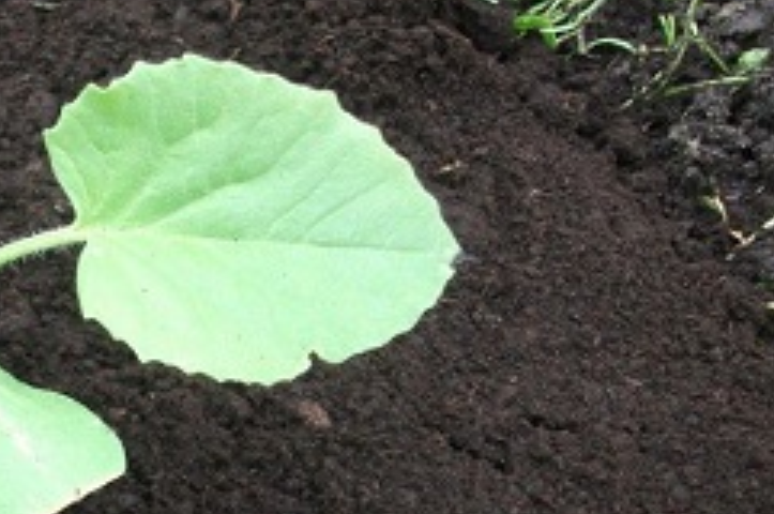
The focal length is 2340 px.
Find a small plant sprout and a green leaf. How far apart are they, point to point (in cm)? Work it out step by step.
Small plant sprout: at (158, 271), depth ≈ 52.0 cm
Green leaf: at (242, 223), depth ≈ 51.9 cm
Gap across the image ≈ 2.1 cm
Depth gap = 52.0 - 51.9 = 0.1 cm
Distance = √(gap across the image² + depth gap²) = √(2.1² + 0.1²) = 2.1 cm
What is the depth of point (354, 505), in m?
0.561
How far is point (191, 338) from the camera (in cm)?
50.4
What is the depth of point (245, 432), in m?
0.574
